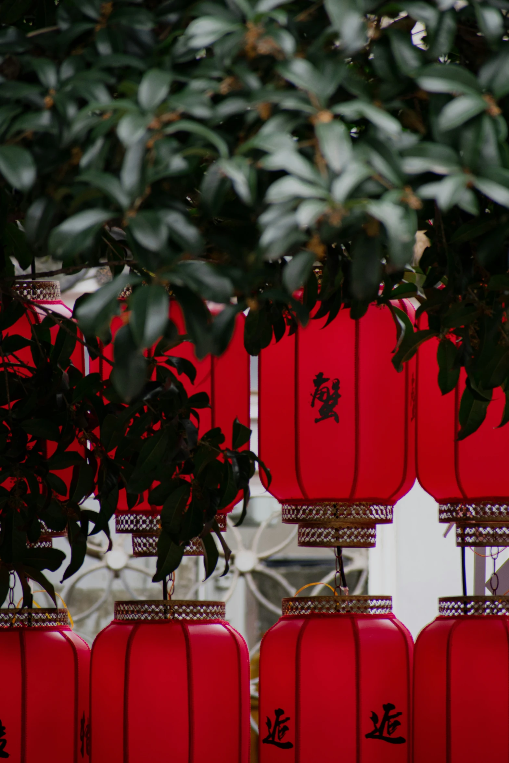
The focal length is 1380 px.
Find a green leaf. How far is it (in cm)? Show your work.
Pixel: (128, 365)
Edges: (124, 326), (130, 400)
Apparent size = sqrt((130 - 124)**2 + (400 - 326)**2) = 74 px
Real size ~ 8.3 cm
Depth = focal length * real size / apparent size = 1380 * 8.3 / 74 = 154.8 cm
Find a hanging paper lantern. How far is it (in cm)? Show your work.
Pixel: (219, 414)
Edges: (143, 554), (237, 316)
Apparent size = sqrt((237 - 143)**2 + (554 - 316)**2) = 256 px
Real size ~ 48.3 cm
Depth = focal length * real size / apparent size = 1380 * 48.3 / 256 = 260.4 cm
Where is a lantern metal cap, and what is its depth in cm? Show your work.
Pixel: (337, 605)
Edges: (282, 606), (391, 604)
Apparent size = sqrt((391 - 282)**2 + (606 - 604)**2) = 109 px
Real size ~ 20.5 cm
Depth = focal length * real size / apparent size = 1380 * 20.5 / 109 = 259.5 cm
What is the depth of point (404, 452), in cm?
253.8
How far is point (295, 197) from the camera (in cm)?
154.9
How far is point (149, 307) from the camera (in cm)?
153.7
